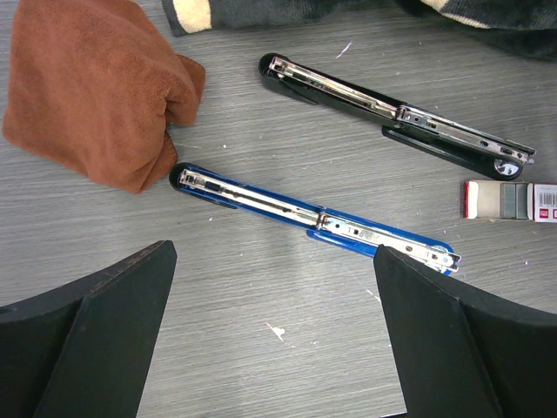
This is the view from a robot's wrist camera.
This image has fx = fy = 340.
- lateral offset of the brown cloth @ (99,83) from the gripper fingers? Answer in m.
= 0.132 left
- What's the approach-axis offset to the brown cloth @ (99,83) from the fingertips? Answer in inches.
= 5.9
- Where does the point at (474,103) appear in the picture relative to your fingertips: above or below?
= above
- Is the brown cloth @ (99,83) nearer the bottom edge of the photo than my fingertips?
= no
